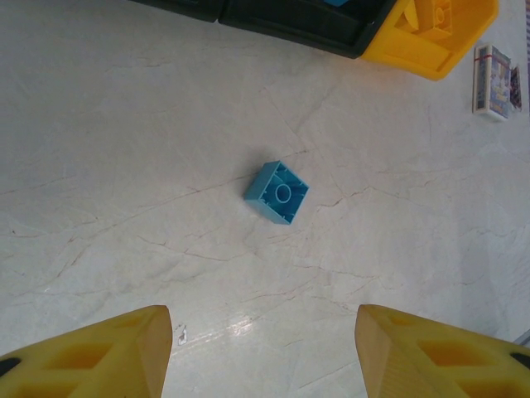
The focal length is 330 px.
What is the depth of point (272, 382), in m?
0.24
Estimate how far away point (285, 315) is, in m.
0.25
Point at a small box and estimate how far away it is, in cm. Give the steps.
Position in the image: (494, 82)
Edge pixels: (490, 115), (493, 47)
Size in pixels = sqrt((493 - 490)^2 + (115 - 47)^2) = 68 px
Actual size: about 8.7 cm
Depth = focal length * actual size / size in pixels = 330 * 8.7 / 68 = 42.2 cm
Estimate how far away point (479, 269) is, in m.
0.42
